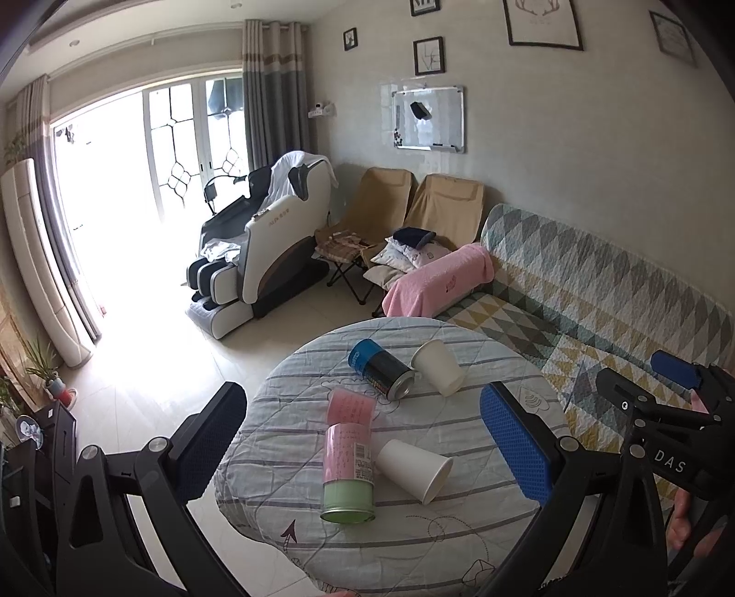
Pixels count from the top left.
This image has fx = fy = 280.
Is `depth(the white paper cup at pixel x=414, y=469) - depth(the blue-and-black can at pixel x=381, y=369)` negative or positive?
=> Negative.
Rebuilding this photo as paper cutout layers, should the white paper cup at pixel x=414, y=469 be placed behind the blue-and-black can at pixel x=381, y=369?
=> No.
